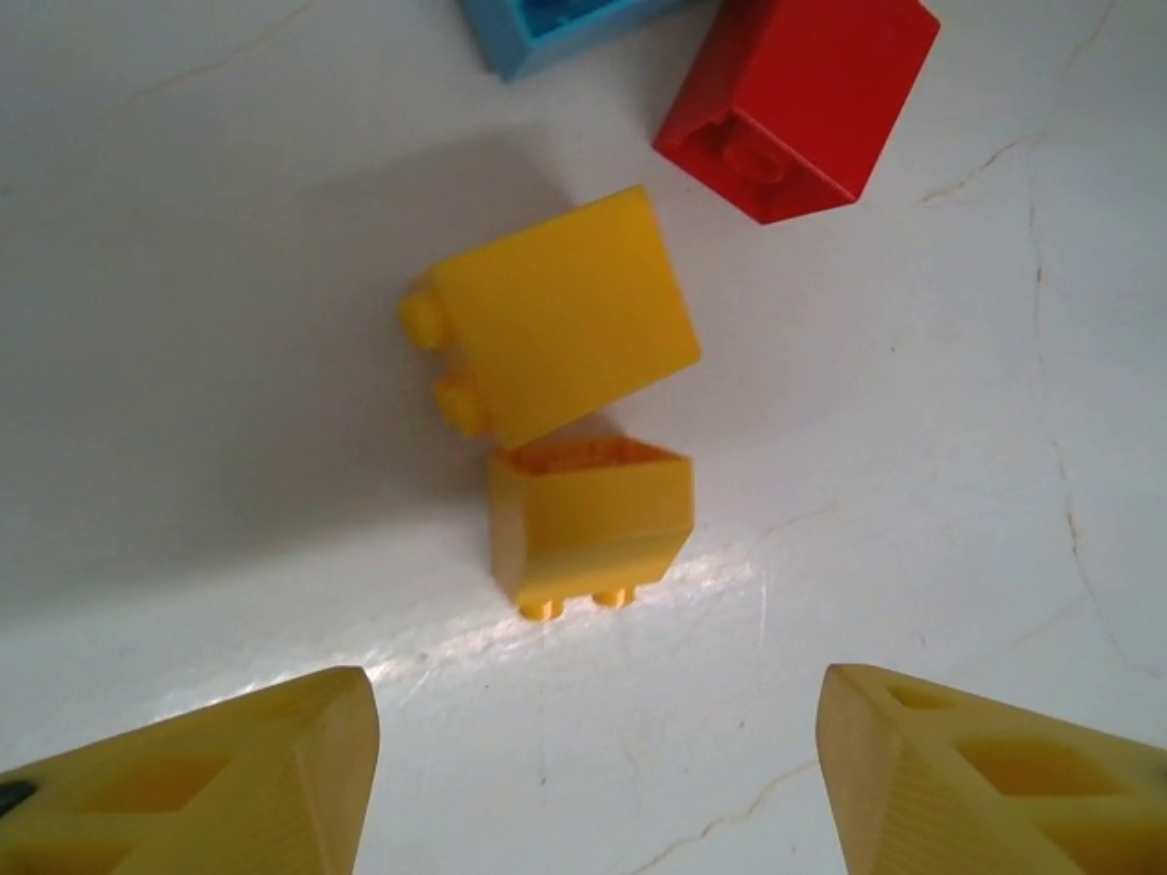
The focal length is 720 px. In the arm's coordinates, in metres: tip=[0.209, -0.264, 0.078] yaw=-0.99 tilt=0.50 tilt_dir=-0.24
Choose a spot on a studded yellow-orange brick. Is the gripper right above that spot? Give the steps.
Studded yellow-orange brick: at (557, 318)
Spot straight below the gripper: (505, 593)
Gap right in the image ≈ 0.005 m
Gap up in the image ≈ 0.051 m
Image right, in the arm's axes = (cos(yaw), sin(yaw)) = (cos(-0.99), sin(-0.99)) = (0.549, -0.836)
Image up, in the arm's axes = (-sin(yaw), cos(yaw)) = (0.836, 0.549)
Move = gap right × image right + gap up × image up = 0.005 × (0.549, -0.836) + 0.051 × (0.836, 0.549) = (0.045, 0.024) m
Target = tip + move = (0.209, -0.264) + (0.045, 0.024) = (0.254, -0.240) m
Distance to move = √(0.045² + 0.024²) = 0.051 m
Lined up (within 0.02 m)? 0.051 ≥ 0.02, so no
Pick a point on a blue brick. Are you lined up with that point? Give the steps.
Blue brick: at (524, 35)
Spot straight below the gripper: (505, 593)
Gap right in the image ≈ 0.002 m
Gap up in the image ≈ 0.097 m
Image right, in the arm's axes = (cos(yaw), sin(yaw)) = (cos(-0.99), sin(-0.99)) = (0.549, -0.836)
Image up, in the arm's axes = (-sin(yaw), cos(yaw)) = (0.836, 0.549)
Move = gap right × image right + gap up × image up = 0.002 × (0.549, -0.836) + 0.097 × (0.836, 0.549) = (0.082, 0.052) m
Target = tip + move = (0.209, -0.264) + (0.082, 0.052) = (0.291, -0.212) m
Distance to move = √(0.082² + 0.052²) = 0.097 m
Lined up (within 0.02 m)? 0.097 ≥ 0.02, so no
